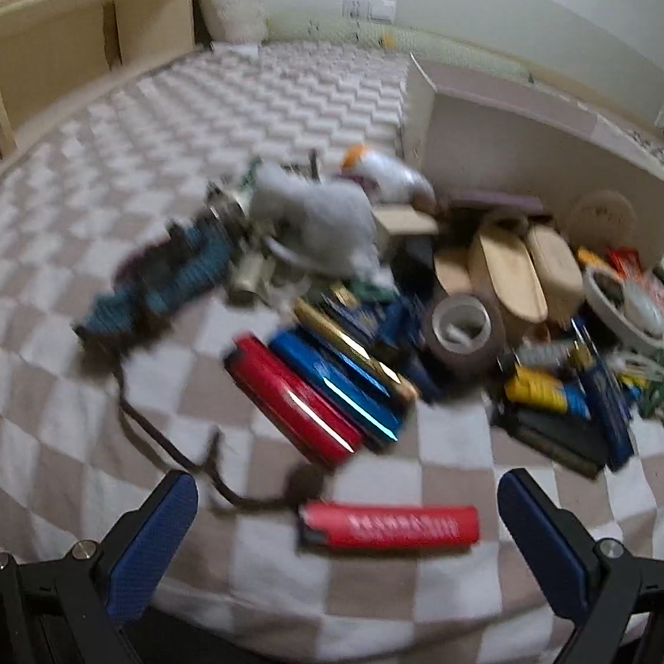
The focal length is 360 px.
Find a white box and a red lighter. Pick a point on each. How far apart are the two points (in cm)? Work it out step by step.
White box: pixel (476, 129), depth: about 21.7 cm
Red lighter: pixel (317, 429), depth: about 15.4 cm
Offset in the image plane: about 24.0 cm
Depth offset = 21.7 - 15.4 = 6.3 cm
Straight-line distance = sqrt(offset in the image plane^2 + depth offset^2) = sqrt(24.0^2 + 6.3^2) = 24.8 cm
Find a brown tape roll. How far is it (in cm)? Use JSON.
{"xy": [463, 327], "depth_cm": 18.3}
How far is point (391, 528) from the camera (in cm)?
13.3
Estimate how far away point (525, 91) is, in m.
0.346
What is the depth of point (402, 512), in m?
0.139
